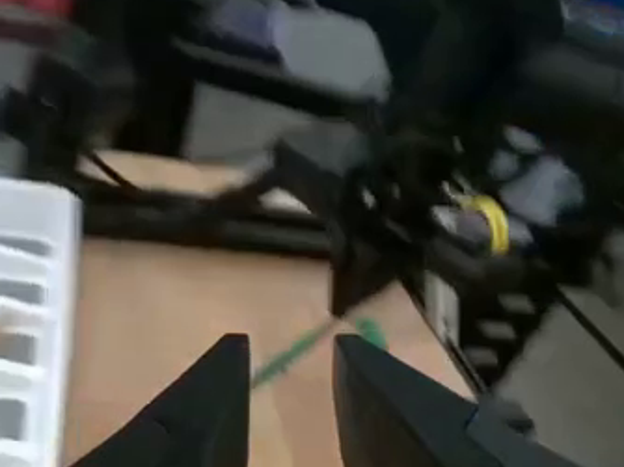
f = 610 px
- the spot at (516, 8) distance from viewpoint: 31.9 cm
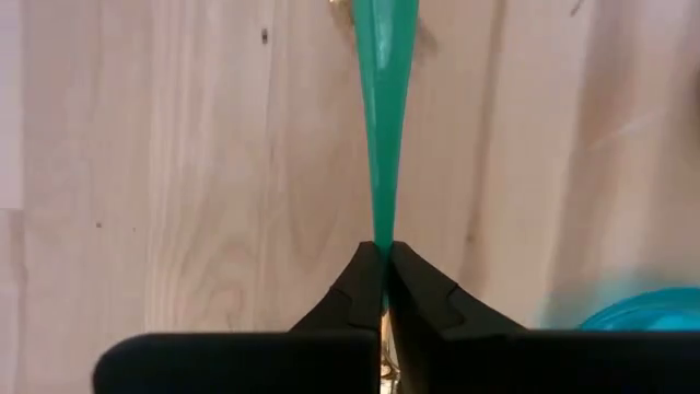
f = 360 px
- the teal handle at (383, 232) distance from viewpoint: 9.9 cm
